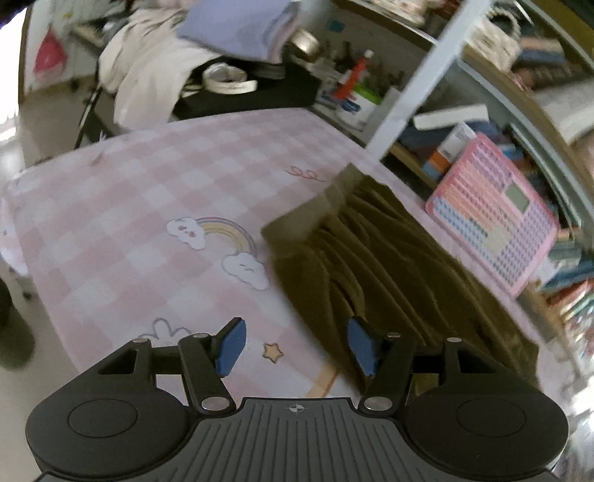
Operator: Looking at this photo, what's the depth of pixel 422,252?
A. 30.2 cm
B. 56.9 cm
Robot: A
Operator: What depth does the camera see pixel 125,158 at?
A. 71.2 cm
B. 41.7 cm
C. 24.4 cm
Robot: C
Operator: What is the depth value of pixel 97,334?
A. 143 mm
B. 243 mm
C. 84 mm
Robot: A
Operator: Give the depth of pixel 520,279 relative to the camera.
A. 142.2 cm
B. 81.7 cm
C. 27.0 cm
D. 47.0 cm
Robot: D
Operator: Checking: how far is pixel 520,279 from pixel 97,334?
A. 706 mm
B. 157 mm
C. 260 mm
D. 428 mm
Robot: A
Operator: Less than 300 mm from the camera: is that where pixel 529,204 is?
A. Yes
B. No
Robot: B
